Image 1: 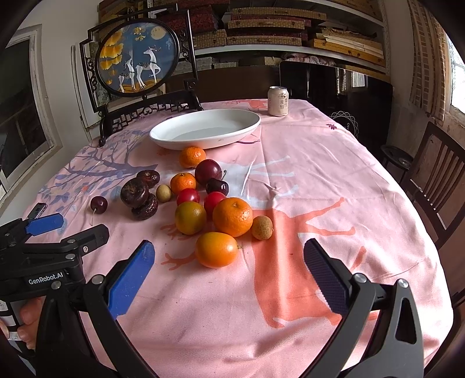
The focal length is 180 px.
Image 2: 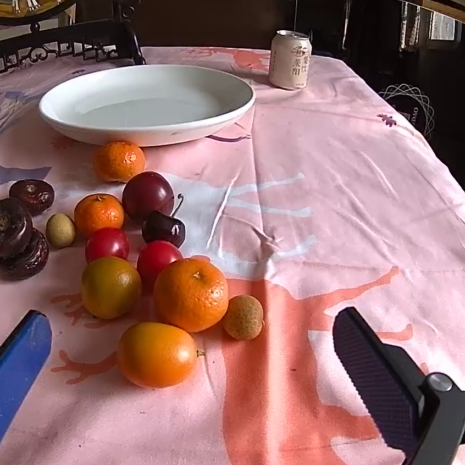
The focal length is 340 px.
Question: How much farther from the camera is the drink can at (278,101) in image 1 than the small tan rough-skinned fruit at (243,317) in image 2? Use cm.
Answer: 29.1 cm

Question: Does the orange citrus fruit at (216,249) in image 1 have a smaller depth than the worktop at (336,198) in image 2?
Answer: yes

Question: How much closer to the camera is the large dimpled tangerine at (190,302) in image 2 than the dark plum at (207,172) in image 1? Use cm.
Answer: 8.1 cm

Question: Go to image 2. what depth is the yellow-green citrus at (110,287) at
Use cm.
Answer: 18.1 cm

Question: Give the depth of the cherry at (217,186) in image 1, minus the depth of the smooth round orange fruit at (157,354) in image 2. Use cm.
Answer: 8.0 cm

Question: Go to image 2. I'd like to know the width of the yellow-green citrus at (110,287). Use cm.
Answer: 3.6 cm

